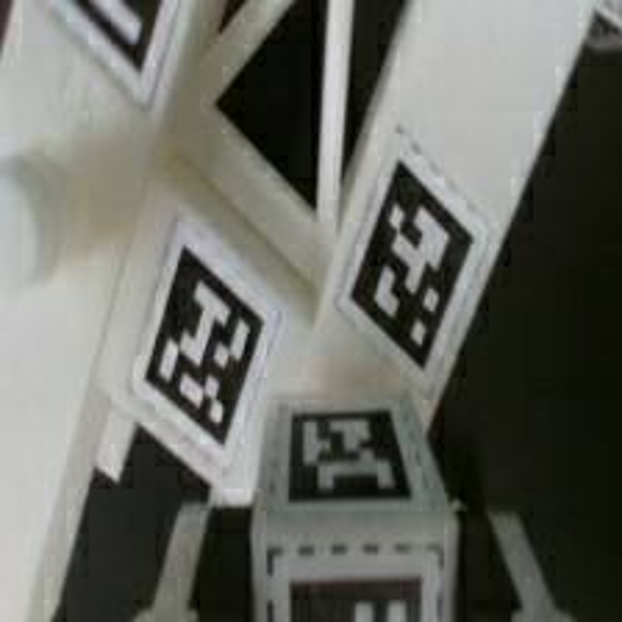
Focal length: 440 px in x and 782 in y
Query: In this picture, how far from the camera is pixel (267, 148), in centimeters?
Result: Pixel (267, 148) sits about 18.8 cm away.
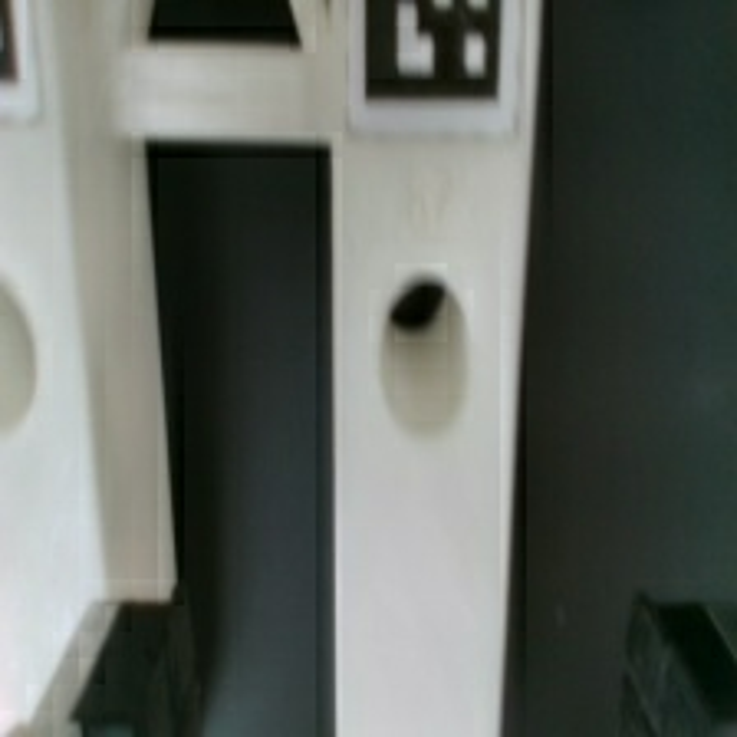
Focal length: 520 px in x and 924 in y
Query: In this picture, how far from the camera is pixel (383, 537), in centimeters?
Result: Pixel (383, 537) sits about 9.4 cm away.
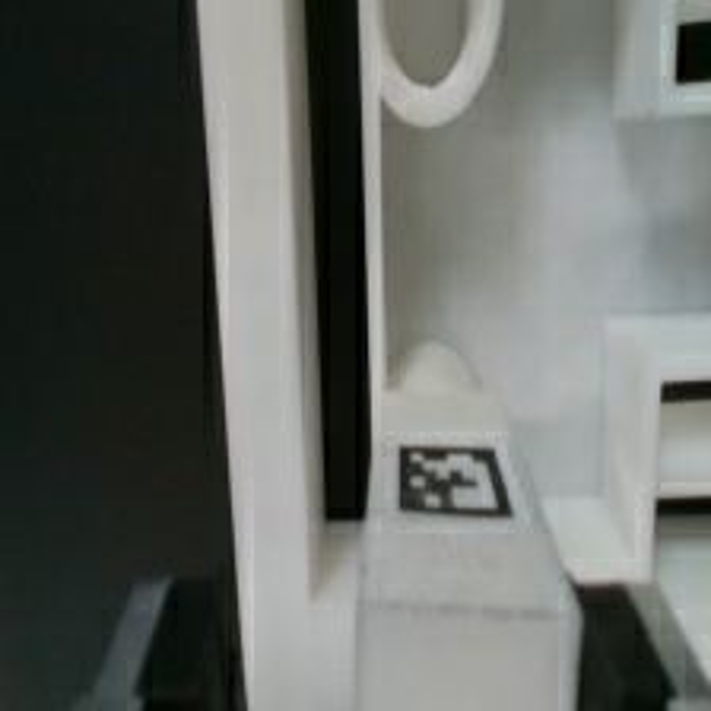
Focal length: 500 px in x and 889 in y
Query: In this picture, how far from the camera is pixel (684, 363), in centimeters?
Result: Pixel (684, 363) sits about 12.8 cm away.
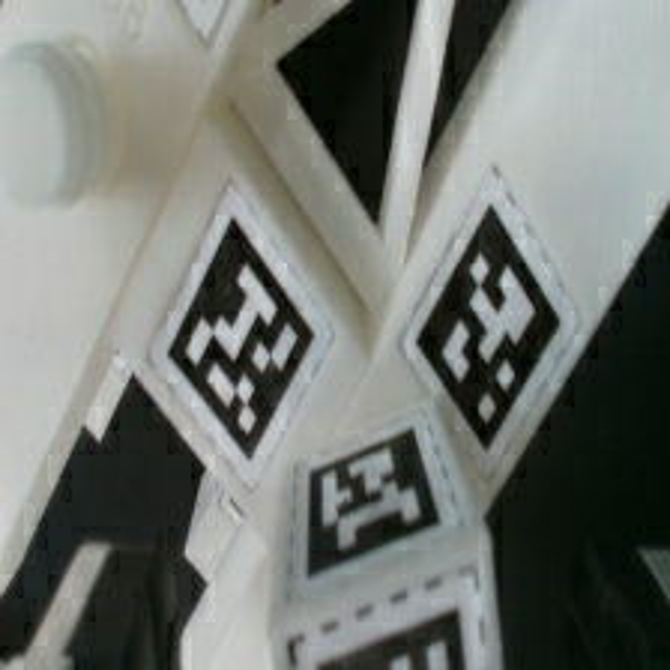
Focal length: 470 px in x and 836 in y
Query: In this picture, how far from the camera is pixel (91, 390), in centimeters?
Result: Pixel (91, 390) sits about 9.2 cm away.
